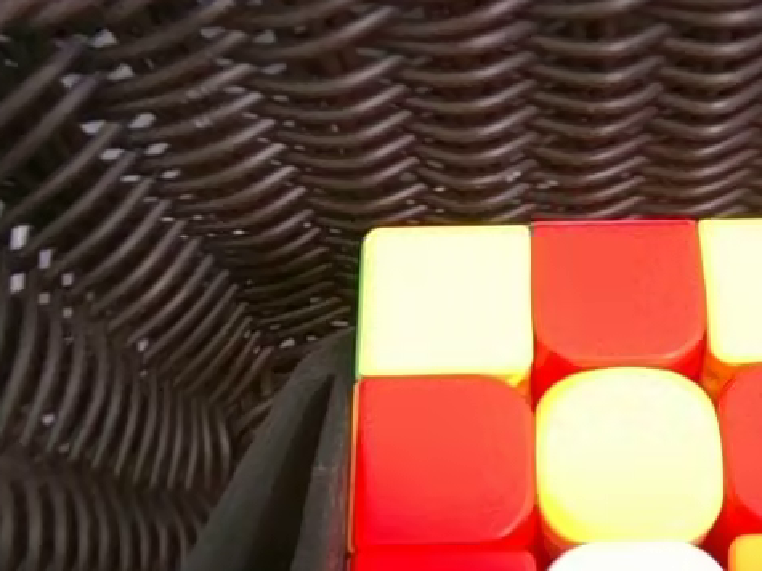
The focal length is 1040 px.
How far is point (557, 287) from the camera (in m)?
0.121
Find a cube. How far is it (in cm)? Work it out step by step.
Pixel: (626, 486)
Opposite edges: (536, 457), (722, 454)
Span in pixels = sqrt((722 - 536)**2 + (457 - 454)**2) = 186 px
True span ~ 2.0 cm
Distance from the camera = focal length * true span / span in pixels = 1040 * 2.0 / 186 = 11.2 cm
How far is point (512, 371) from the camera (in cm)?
11.7
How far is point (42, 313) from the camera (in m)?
0.154
